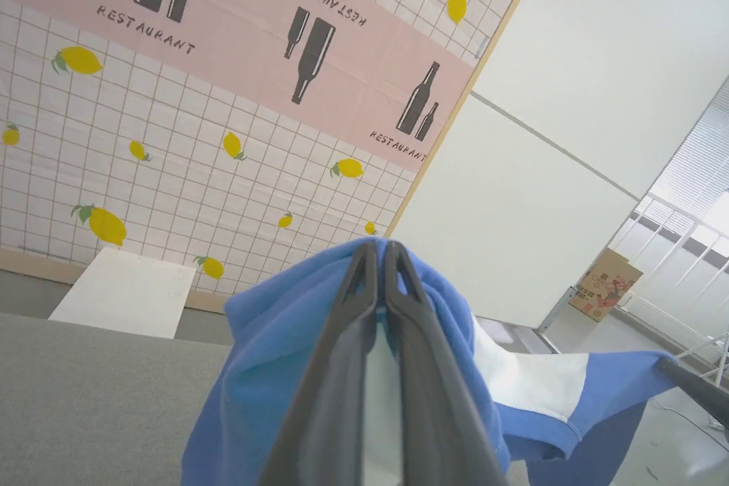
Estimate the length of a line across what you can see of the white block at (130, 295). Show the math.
Actual size ≈ 22.5 cm
Edge pixels: (76, 281), (182, 309)
Apparent size = √((182 - 76)² + (309 - 281)²) = 110 px
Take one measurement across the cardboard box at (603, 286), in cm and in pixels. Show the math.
Actual size ≈ 55.5 cm
Edge pixels: (583, 313), (626, 258)
Apparent size = √((626 - 583)² + (313 - 258)²) = 70 px
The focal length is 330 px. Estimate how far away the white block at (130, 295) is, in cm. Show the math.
Distance from the camera = focal length × actual size / apparent size = 330 × 22.5 / 110 = 67.5 cm
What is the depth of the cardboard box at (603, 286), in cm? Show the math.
Distance from the camera = focal length × actual size / apparent size = 330 × 55.5 / 70 = 261.6 cm
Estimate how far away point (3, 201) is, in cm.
69.9
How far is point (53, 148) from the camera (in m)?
0.677
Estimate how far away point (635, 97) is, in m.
1.230
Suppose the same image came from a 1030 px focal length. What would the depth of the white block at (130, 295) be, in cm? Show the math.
Distance from the camera = focal length × actual size / apparent size = 1030 × 22.5 / 110 = 210.7 cm
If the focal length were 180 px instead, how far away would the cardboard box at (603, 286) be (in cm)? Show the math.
Distance from the camera = focal length × actual size / apparent size = 180 × 55.5 / 70 = 142.7 cm
